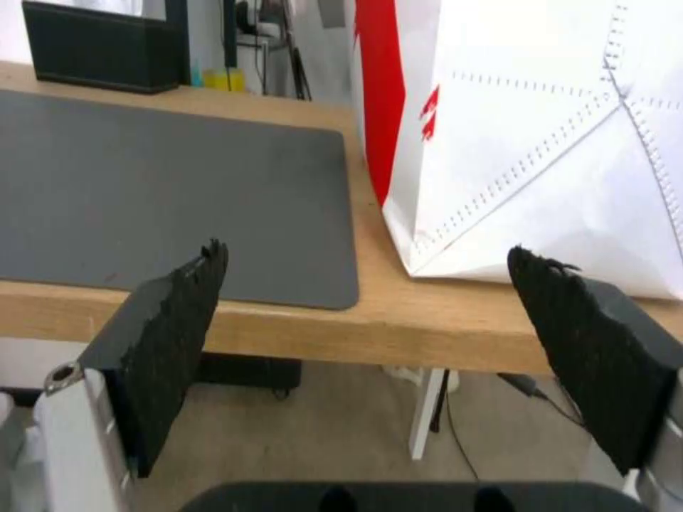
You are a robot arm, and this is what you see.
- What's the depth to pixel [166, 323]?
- 8.8 cm
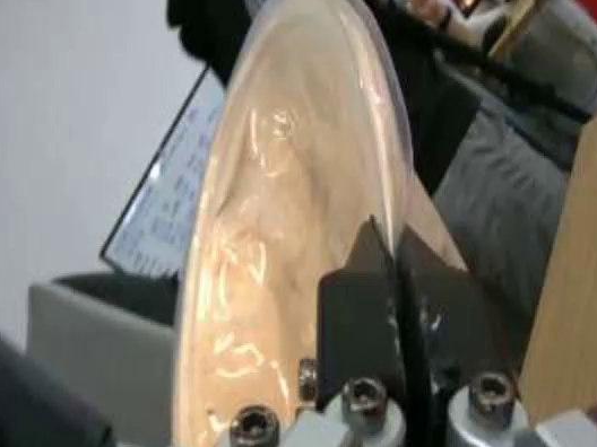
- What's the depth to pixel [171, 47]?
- 293.0 cm
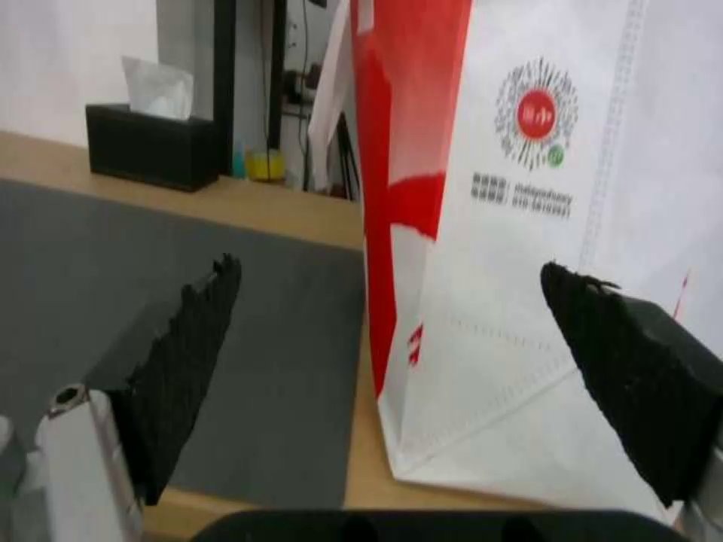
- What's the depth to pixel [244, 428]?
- 27.7 cm
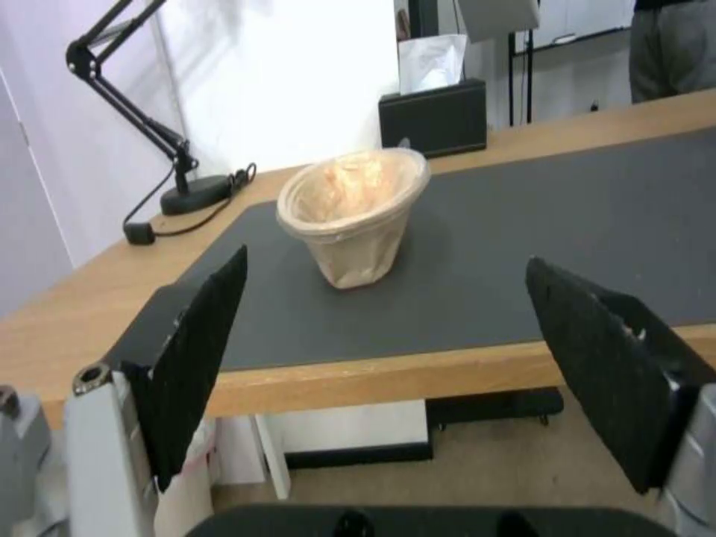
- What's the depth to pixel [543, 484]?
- 104.7 cm
